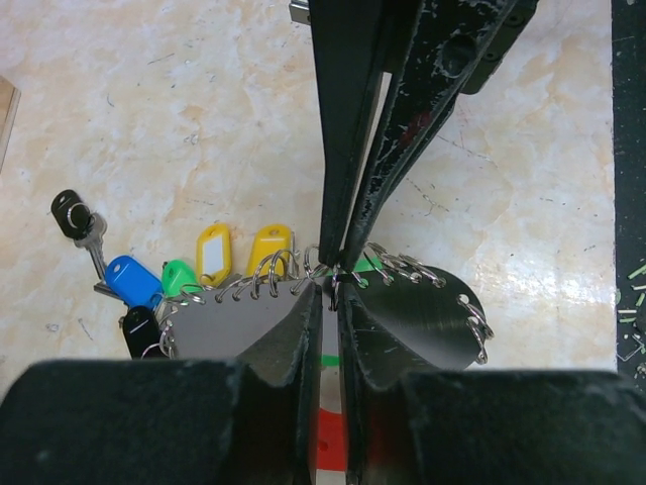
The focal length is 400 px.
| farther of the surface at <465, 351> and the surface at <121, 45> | The surface at <121, 45> |
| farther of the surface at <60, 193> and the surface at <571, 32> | The surface at <60, 193> |
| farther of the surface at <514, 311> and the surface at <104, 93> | The surface at <104, 93> |
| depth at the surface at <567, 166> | 0.217 m |
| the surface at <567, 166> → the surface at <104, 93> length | 0.351 m |
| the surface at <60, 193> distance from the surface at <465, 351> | 0.299 m |
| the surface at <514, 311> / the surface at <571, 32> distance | 0.191 m |
